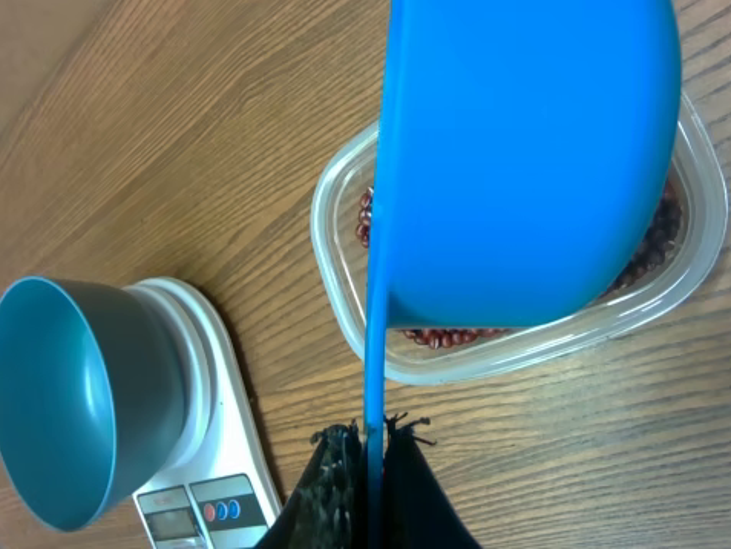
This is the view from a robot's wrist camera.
Question: Robot, how far are your fingertips from the scale at (207, 502)?
Answer: Distance is 33.2 cm.

